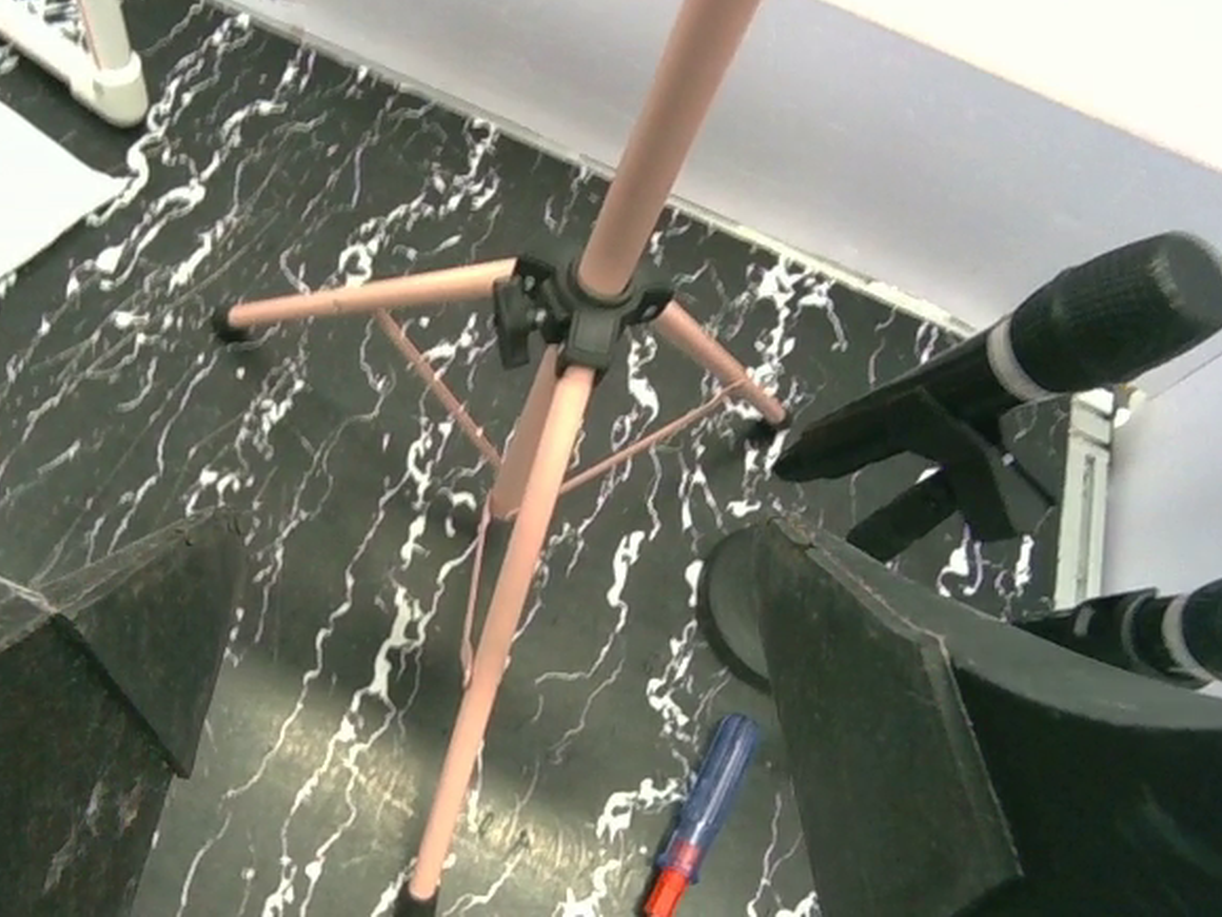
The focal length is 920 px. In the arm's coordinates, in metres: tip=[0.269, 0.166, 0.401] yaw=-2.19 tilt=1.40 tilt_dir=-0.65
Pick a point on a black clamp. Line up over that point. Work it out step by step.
Black clamp: at (546, 306)
Spot straight below the gripper: (393, 821)
Error right in the picture ≈ 0.037 m
Error up in the picture ≈ 0.150 m
Picture right, in the arm's axes = (cos(yaw), sin(yaw)) = (cos(-2.19), sin(-2.19)) = (-0.580, -0.814)
Picture up, in the arm's axes = (-sin(yaw), cos(yaw)) = (0.814, -0.580)
Move = error right * picture right + error up * picture up = 0.037 * (-0.580, -0.814) + 0.150 * (0.814, -0.580) = (0.101, -0.117) m
Goal = tip + move = (0.269, 0.166) + (0.101, -0.117) = (0.370, 0.049) m
Distance to move = sqrt(0.101^2 + (-0.117)^2) = 0.155 m
Already lined up (within 0.02 m)? 0.155 >= 0.02, so no
